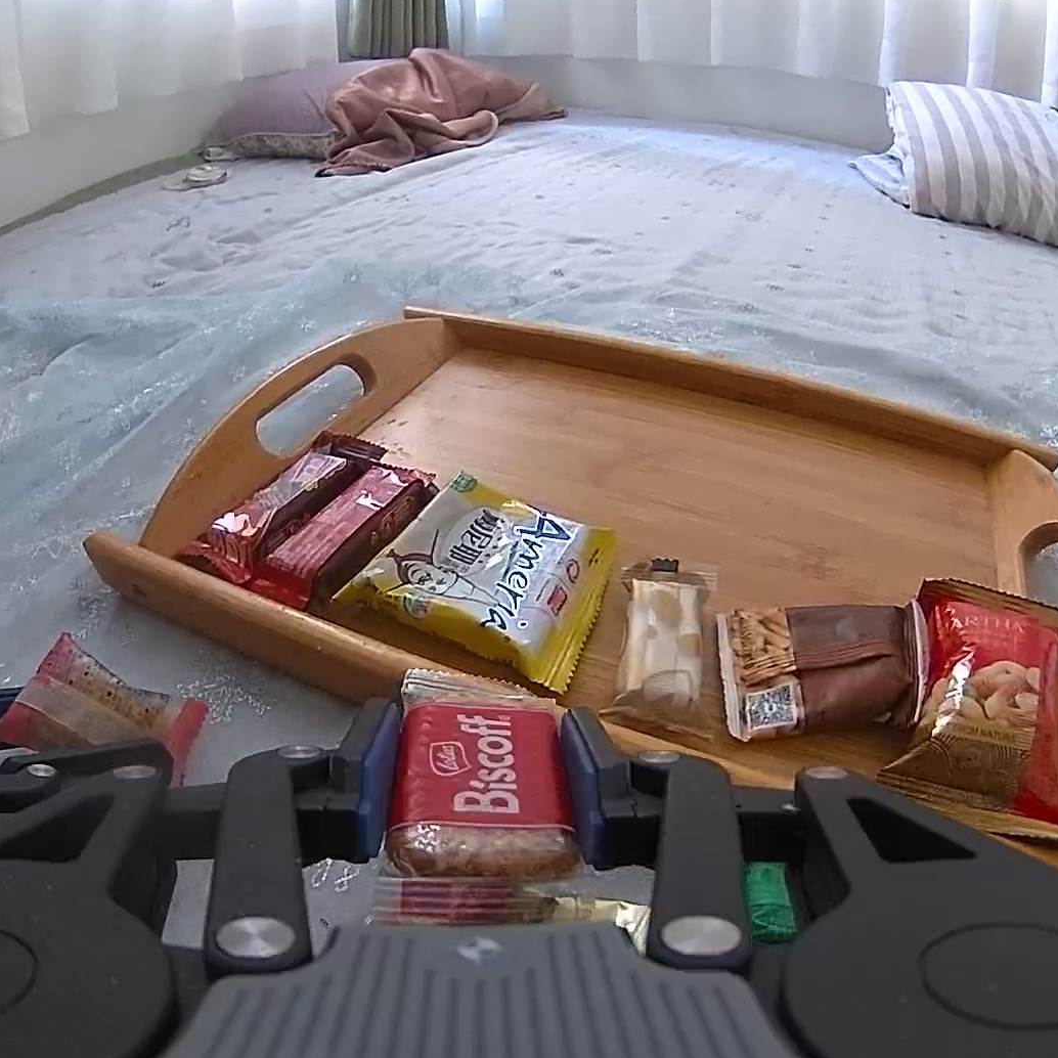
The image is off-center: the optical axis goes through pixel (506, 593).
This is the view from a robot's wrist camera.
**What is the 3D position of the yellow packet relative to the camera, given as x, y, z in inches with axes x right, y forward, z up?**
(0.1, 10.1, -0.5)

